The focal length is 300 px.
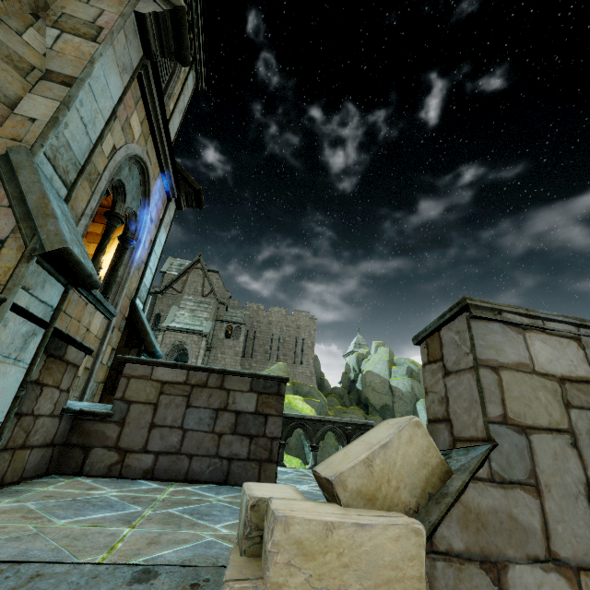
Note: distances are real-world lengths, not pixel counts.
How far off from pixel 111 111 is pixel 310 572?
236 inches

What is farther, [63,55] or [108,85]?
[108,85]

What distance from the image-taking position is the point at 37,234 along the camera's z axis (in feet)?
9.39

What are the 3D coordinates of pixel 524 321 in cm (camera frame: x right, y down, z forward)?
(161, 18, 208)

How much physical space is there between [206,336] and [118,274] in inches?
996

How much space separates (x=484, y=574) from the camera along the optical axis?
4.62 ft

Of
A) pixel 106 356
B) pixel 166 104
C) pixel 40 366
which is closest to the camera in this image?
pixel 40 366

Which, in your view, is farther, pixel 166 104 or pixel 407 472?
pixel 166 104

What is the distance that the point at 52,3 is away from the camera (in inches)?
166

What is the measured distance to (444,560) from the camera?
1.39 meters

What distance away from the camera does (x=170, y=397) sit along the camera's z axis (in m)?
4.54

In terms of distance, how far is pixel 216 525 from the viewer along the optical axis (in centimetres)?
253

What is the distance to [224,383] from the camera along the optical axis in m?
4.78

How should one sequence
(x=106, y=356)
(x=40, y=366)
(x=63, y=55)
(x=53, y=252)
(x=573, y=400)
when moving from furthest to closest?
(x=106, y=356)
(x=63, y=55)
(x=40, y=366)
(x=53, y=252)
(x=573, y=400)

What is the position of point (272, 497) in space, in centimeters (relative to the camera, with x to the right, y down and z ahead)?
(-12, 110, 160)

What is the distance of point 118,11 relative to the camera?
4.57m

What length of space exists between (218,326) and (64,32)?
32267 mm

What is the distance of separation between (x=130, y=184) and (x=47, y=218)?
3.56 meters

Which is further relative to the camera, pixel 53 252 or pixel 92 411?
pixel 92 411

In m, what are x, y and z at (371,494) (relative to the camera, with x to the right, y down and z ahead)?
(0.41, 1.07, 1.59)

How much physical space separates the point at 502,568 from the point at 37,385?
430 cm

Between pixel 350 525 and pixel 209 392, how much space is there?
12.4 feet

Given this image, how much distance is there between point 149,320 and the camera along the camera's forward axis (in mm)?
33500
